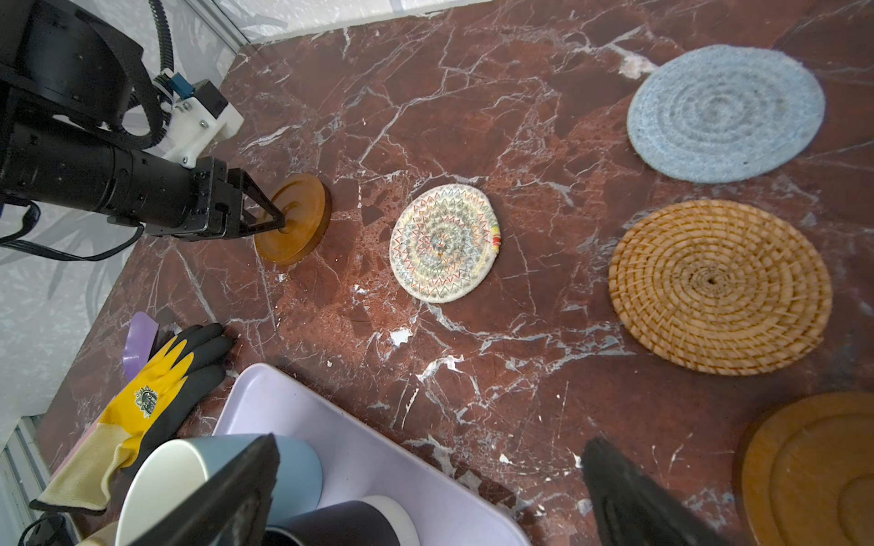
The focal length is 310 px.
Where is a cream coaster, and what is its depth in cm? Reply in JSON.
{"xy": [444, 244], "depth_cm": 27.6}
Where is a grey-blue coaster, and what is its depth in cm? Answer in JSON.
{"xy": [727, 112], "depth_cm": 21.7}
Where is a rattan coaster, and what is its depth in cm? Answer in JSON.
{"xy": [718, 285], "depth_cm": 19.1}
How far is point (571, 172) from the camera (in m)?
0.255
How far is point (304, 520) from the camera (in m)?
0.167
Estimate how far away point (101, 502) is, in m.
0.334
